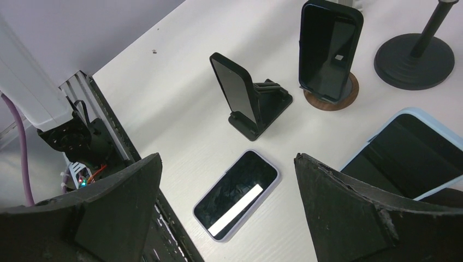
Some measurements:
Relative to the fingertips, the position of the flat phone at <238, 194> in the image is lower.
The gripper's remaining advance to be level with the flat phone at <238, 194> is 0.083 m.
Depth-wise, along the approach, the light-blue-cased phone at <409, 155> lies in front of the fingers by 0.047 m.
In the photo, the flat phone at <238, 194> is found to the right of the gripper.
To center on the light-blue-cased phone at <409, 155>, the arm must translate right.
